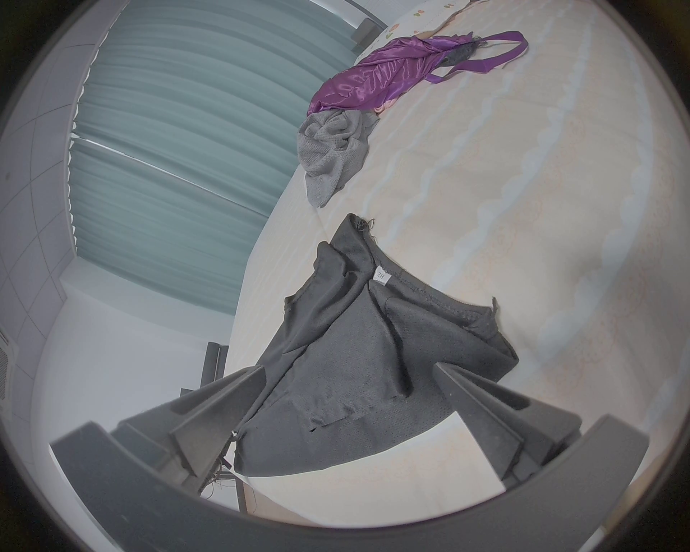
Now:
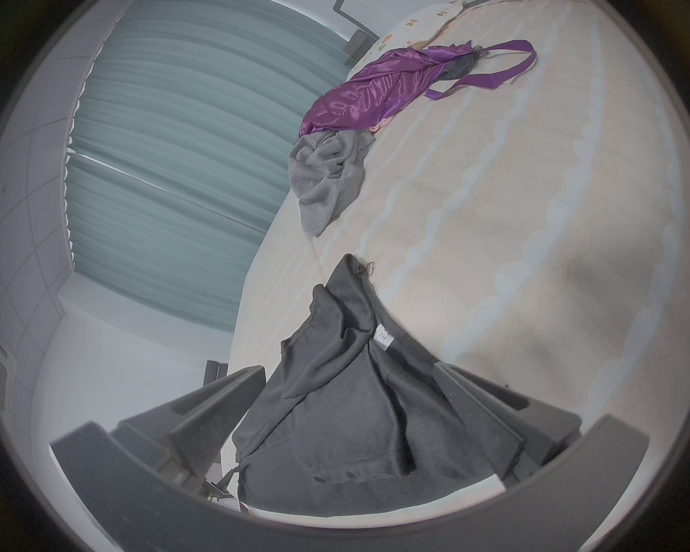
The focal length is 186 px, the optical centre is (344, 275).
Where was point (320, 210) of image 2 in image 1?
[325, 181]
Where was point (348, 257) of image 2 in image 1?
[351, 215]
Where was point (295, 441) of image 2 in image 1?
[294, 390]
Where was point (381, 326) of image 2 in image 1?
[379, 267]
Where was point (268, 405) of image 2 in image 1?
[269, 366]
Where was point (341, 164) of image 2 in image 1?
[346, 139]
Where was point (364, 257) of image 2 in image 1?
[365, 216]
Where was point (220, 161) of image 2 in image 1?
[225, 144]
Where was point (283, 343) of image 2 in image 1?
[286, 299]
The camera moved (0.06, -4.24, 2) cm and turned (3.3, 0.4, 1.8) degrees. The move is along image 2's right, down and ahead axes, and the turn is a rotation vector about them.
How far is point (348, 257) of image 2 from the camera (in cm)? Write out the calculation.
Match in image 1: (351, 215)
Lens distortion: small
With the camera's turn undone = (351, 215) rotated by (-3.3, -0.4, -1.8) degrees = (348, 226)
Shift in y = 226 - 257 = -31 px
Pixels from centre = 226 - 275 = -49 px
Depth = (focal length * move down - pixels from centre * move ahead) / shift = (186 * (-4.24) - (-49) * 2) / (-31) = (-788.64 - (-98)) / (-31) = -690.64 / (-31) = 22.3 cm
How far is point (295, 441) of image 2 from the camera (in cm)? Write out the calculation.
Match in image 1: (294, 390)
Lens distortion: too large to triangulate
Estimated depth ≈ 16.7 cm
